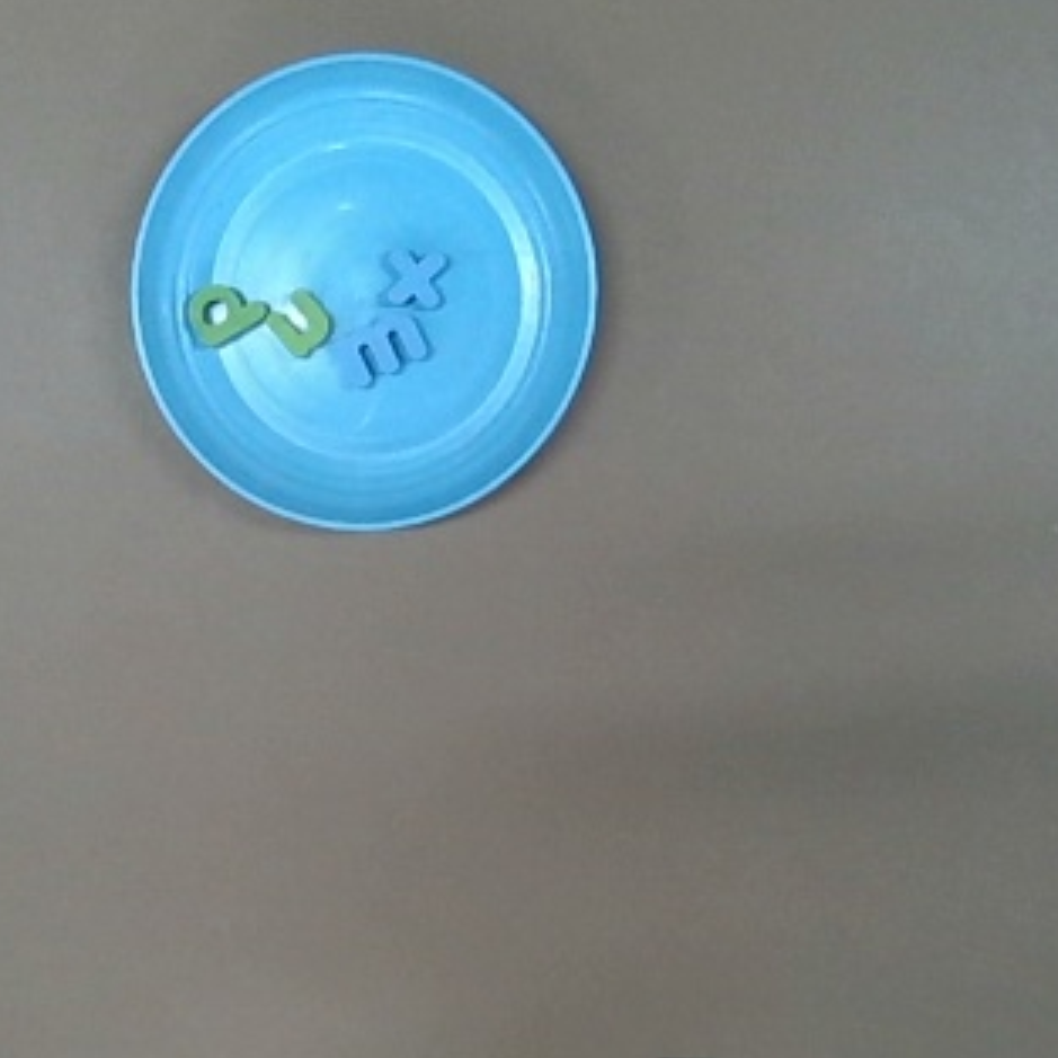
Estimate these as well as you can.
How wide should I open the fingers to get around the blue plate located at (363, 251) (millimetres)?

199 millimetres.

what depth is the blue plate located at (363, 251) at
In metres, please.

0.575 metres.

